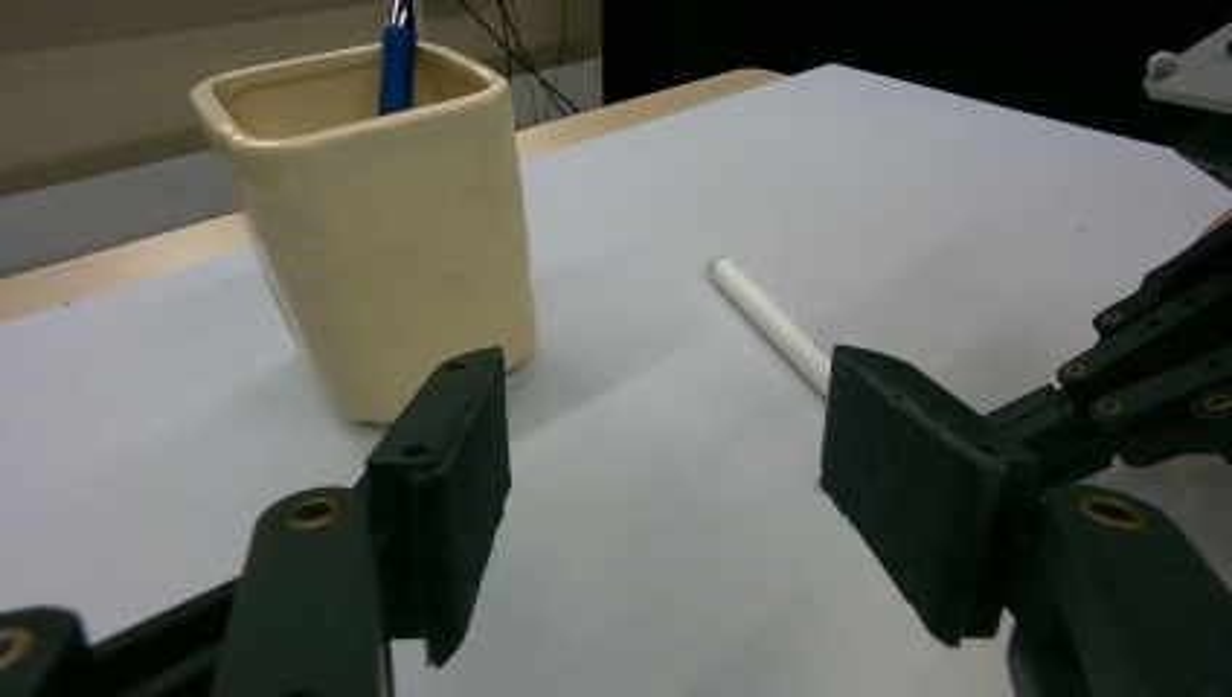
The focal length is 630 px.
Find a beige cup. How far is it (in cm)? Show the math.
Location: (382, 196)
Edges: (261, 266), (516, 159)
Span in pixels = sqrt((516 - 261)**2 + (266 - 159)**2) = 277 px
Actual span ~ 8.4 cm
Depth = focal length * actual span / span in pixels = 630 * 8.4 / 277 = 19.1 cm
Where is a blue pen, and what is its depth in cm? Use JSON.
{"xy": [399, 36], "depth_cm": 22.1}
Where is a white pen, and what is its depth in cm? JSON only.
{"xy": [809, 358], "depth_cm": 25.3}
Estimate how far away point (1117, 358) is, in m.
0.18
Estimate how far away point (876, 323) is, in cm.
28.0
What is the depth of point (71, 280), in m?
0.36
